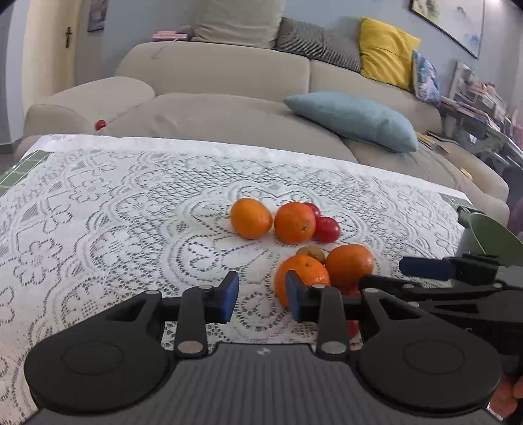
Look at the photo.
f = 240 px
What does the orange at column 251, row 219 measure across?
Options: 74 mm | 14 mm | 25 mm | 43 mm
43 mm

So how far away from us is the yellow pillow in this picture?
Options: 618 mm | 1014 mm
1014 mm

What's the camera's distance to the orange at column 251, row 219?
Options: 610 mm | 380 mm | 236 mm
236 mm

